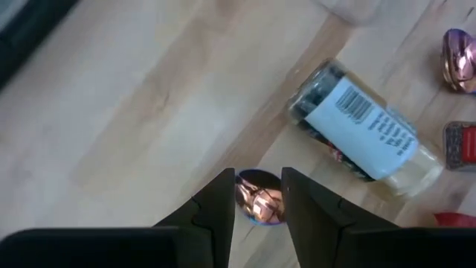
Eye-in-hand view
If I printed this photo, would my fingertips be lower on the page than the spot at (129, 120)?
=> yes
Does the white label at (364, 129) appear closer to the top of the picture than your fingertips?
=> yes
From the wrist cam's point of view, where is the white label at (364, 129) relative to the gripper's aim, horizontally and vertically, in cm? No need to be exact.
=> right: 7, up: 0
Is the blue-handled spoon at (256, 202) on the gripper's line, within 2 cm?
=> no
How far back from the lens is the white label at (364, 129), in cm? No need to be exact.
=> 16
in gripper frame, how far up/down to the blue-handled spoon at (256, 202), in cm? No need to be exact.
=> down: 6
